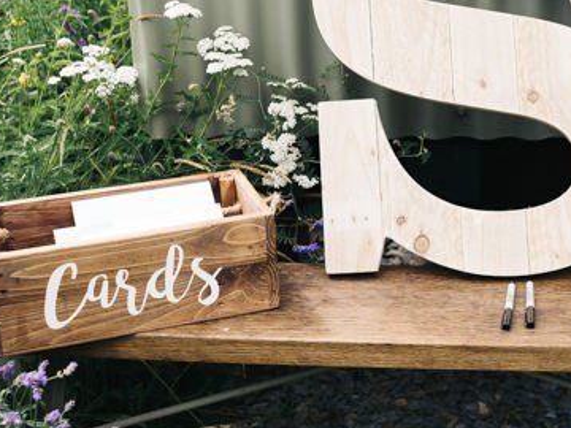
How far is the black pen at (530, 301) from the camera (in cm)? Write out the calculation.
Edge pixels: (530, 280), (530, 329)
Physical span parallel to the image plane ≈ 11.6 cm
Apparent span = 329 − 280 = 49 px
Focal length ≈ 1290 px
Depth = focal length × physical span / apparent span = 1290 × 11.6 / 49 = 305.4 cm
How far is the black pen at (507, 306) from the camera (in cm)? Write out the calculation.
Edge pixels: (512, 281), (505, 331)
Physical span parallel to the image plane ≈ 11.9 cm
Apparent span = √((512 − 505)² + (331 − 281)²) = 50 px
Depth = focal length × physical span / apparent span = 1290 × 11.9 / 50 = 307.0 cm
